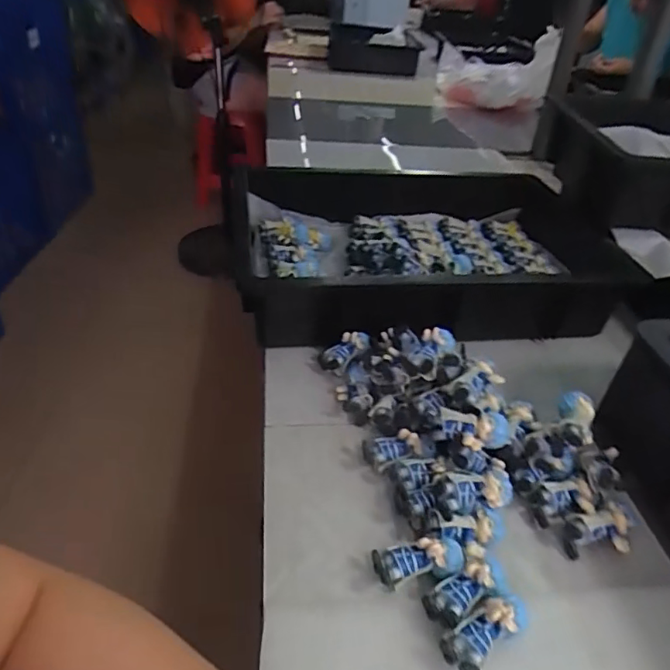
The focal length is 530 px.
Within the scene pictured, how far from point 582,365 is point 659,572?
275 mm

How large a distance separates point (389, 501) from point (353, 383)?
128 mm

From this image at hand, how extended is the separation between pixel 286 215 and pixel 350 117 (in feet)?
6.900

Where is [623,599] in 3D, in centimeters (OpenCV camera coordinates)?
(20.5, 18.8, 36.9)

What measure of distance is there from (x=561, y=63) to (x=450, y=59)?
0.971m

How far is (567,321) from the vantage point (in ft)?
2.021

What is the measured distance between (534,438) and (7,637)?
37.8 centimetres

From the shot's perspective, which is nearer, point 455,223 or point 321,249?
point 321,249

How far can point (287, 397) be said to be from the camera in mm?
521

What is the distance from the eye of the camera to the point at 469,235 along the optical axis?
0.788m

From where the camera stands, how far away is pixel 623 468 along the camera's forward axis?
17.11 inches

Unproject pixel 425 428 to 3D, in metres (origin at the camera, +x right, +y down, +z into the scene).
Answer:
(0.079, 0.082, 0.462)

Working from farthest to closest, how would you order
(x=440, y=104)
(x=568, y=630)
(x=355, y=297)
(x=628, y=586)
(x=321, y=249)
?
1. (x=440, y=104)
2. (x=321, y=249)
3. (x=355, y=297)
4. (x=628, y=586)
5. (x=568, y=630)

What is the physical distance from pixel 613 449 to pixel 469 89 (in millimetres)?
1480

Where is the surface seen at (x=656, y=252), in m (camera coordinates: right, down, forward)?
(0.391, -0.101, 0.644)

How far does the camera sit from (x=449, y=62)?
1.951 m

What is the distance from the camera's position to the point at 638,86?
0.895m

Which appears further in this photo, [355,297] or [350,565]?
[355,297]

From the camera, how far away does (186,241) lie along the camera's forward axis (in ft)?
7.579

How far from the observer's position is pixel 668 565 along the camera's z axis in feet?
1.297

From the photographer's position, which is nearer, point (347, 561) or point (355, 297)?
point (347, 561)

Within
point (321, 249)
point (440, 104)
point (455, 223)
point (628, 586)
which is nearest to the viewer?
point (628, 586)

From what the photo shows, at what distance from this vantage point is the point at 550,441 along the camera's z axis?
0.419 metres
